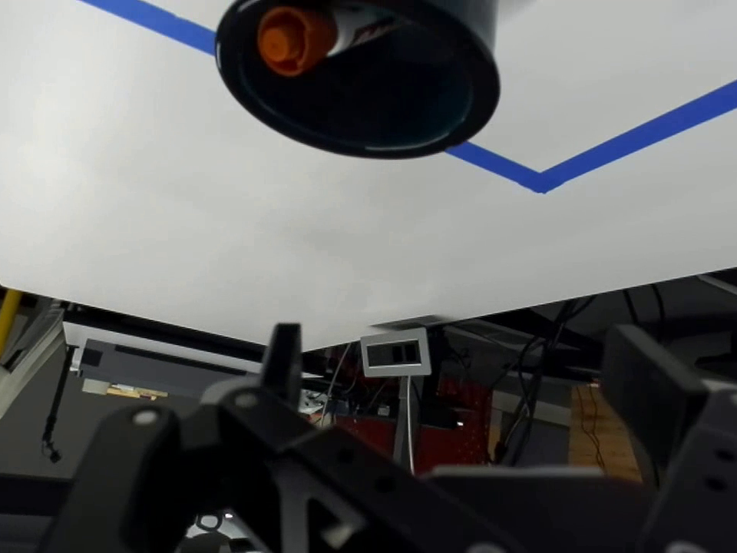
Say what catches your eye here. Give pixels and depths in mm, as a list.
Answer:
- mug (476, 38): 178 mm

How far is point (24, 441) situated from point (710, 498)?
5453 millimetres

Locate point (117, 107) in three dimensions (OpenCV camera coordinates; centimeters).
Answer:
(-19.9, -13.5, 44.0)

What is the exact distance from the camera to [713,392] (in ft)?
0.403

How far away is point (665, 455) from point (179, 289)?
1039 mm

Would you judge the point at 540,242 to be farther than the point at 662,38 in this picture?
Yes

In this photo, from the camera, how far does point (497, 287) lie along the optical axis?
743mm

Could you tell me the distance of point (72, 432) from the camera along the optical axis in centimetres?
439.0

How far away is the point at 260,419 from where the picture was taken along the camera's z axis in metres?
0.107

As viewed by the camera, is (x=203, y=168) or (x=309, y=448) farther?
(x=203, y=168)

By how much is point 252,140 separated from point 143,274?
0.623 meters

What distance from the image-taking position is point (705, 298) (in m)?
1.230

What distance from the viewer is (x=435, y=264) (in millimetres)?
692

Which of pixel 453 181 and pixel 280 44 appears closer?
pixel 280 44

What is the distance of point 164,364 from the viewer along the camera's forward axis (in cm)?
209.6

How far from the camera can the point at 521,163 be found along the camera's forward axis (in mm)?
429

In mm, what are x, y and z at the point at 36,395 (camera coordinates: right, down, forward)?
(-2735, 984, 4524)

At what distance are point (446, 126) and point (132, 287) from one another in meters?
1.043
